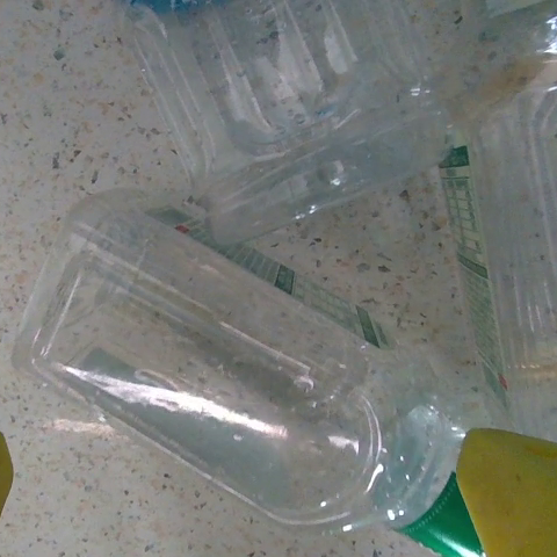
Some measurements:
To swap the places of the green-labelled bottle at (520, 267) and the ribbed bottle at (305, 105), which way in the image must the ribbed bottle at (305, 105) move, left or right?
Right
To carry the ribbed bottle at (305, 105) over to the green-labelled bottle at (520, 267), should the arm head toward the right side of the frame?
Yes
